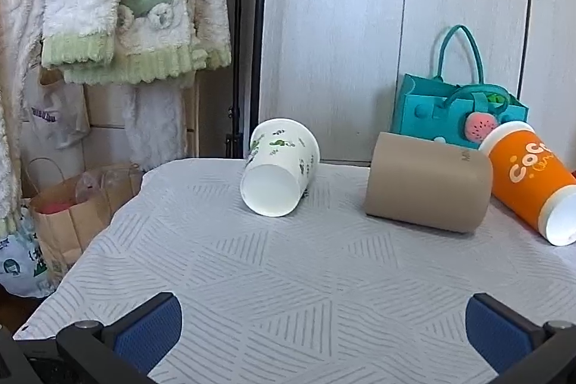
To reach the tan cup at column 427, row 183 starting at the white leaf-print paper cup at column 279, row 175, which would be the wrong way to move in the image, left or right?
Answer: left
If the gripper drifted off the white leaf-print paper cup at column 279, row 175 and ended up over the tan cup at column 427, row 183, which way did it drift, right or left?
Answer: right
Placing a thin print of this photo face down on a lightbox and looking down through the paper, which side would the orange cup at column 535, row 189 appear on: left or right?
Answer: left
